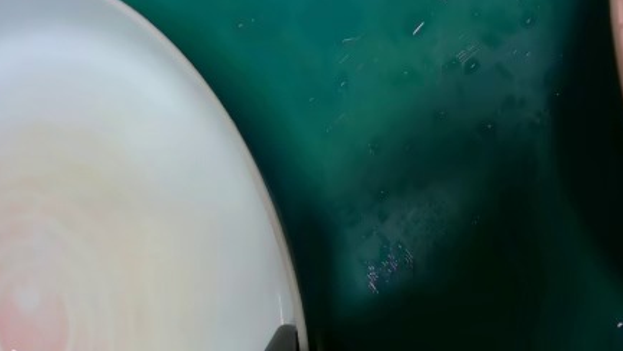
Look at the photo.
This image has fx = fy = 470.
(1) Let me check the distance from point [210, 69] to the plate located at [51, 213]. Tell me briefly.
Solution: Straight line: 2.4 inches.
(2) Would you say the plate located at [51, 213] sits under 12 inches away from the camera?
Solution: yep
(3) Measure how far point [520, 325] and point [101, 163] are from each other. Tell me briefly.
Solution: About 4.2 inches apart.
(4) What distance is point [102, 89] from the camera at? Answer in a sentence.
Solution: It's roughly 4.8 inches from the lens.
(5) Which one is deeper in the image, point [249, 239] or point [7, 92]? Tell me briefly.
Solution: Point [7, 92].
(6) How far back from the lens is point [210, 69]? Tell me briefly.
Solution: 4.6 inches, roughly.
